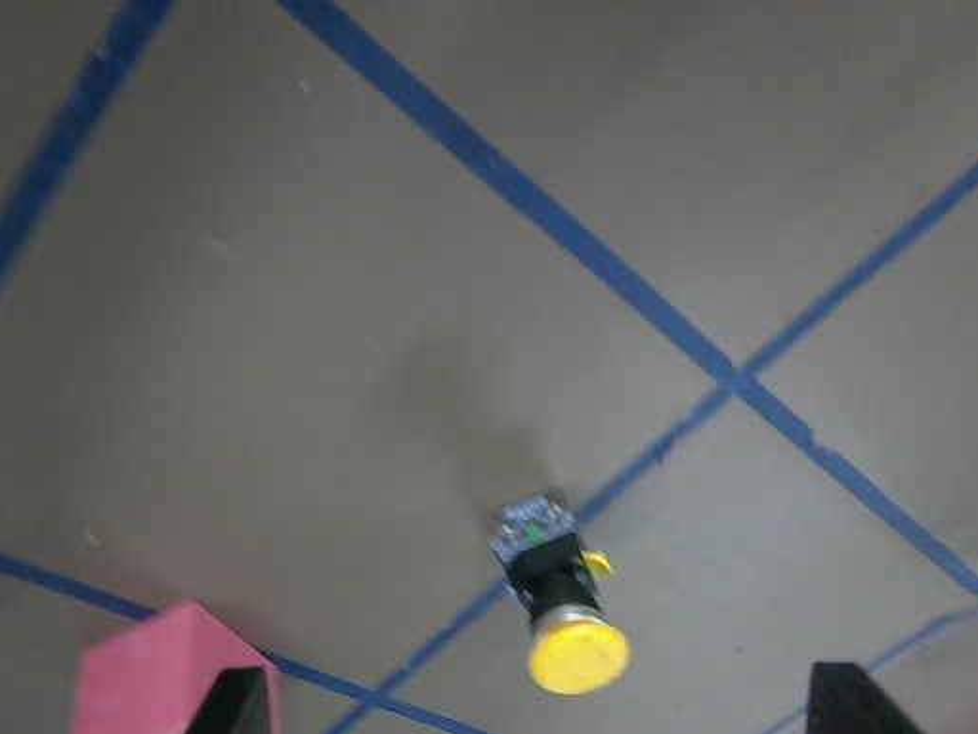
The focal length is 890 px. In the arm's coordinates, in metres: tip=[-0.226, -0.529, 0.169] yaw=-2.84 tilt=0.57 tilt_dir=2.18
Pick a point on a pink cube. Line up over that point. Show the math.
Pink cube: at (144, 679)
Spot straight below the gripper: (410, 211)
Error right in the image ≈ -0.127 m
Error up in the image ≈ -0.174 m
Image right, in the arm's axes = (cos(yaw), sin(yaw)) = (cos(-2.84), sin(-2.84)) = (-0.955, -0.297)
Image up, in the arm's axes = (-sin(yaw), cos(yaw)) = (0.297, -0.955)
Move = error right * image right + error up * image up = -0.127 * (-0.955, -0.297) + (-0.174) * (0.297, -0.955) = (0.070, 0.204) m
Goal = tip + move = (-0.226, -0.529) + (0.070, 0.204) = (-0.156, -0.325) m
Distance to move = sqrt(0.070^2 + 0.204^2) = 0.216 m
Lined up already (within 0.02 m)? 0.216 >= 0.02, so no
